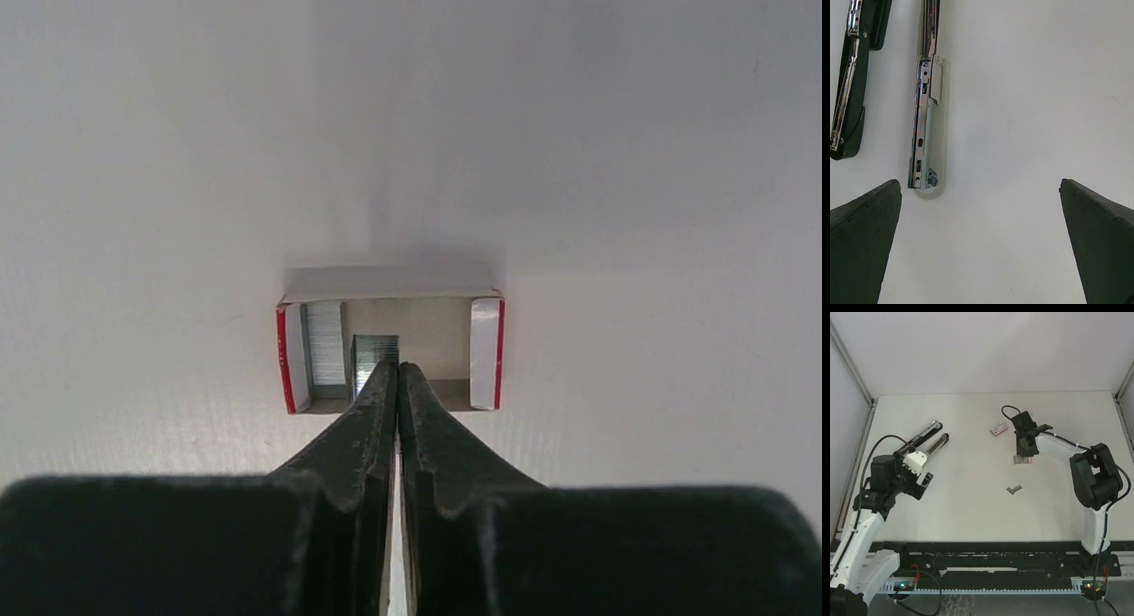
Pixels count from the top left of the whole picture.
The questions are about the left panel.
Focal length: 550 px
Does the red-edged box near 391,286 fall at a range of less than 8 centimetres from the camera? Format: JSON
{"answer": false}

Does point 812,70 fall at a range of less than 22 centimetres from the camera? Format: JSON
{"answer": true}

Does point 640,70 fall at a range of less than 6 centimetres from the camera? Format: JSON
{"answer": false}

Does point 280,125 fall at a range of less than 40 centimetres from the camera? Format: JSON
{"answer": true}

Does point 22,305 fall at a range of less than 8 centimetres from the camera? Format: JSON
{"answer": false}

